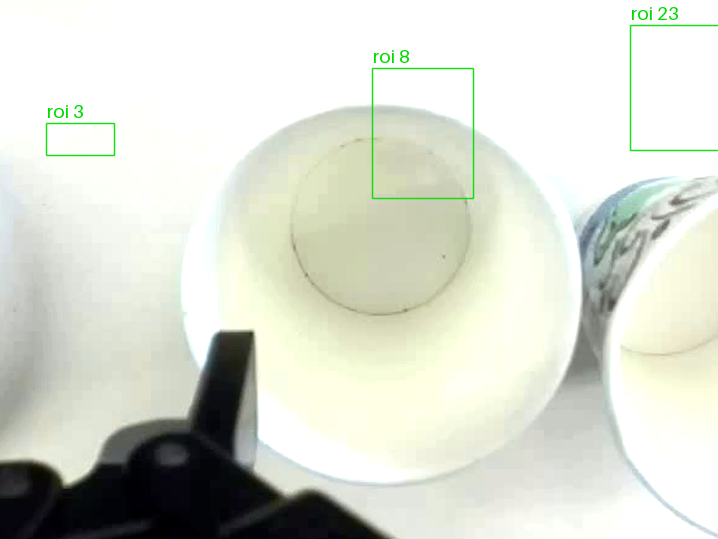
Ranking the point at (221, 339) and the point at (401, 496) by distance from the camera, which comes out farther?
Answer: Comparing the point at (221, 339) with the point at (401, 496), the object at greater depth is the point at (401, 496).
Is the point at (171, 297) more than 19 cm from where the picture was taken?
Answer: Yep
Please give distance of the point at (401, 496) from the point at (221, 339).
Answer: The point at (401, 496) and the point at (221, 339) sit about 19.8 cm from each other.
